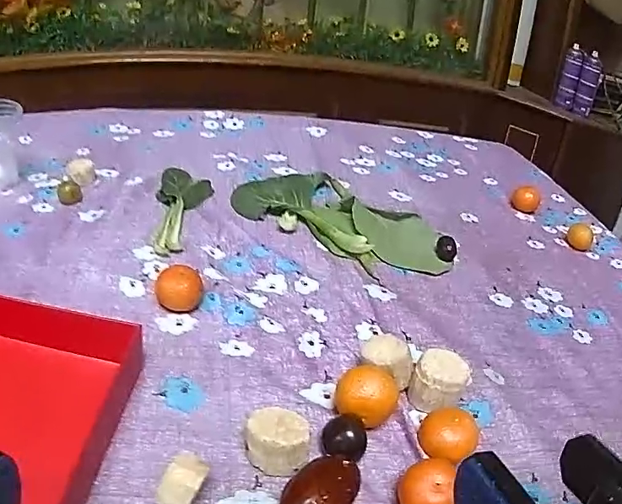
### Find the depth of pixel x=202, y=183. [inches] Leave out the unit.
20.8

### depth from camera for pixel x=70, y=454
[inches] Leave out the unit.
9.1

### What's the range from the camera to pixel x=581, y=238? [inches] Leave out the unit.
21.4

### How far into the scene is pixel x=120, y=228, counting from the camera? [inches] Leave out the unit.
17.0

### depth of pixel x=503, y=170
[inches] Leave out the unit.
28.5

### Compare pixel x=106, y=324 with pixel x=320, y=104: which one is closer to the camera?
pixel x=106, y=324

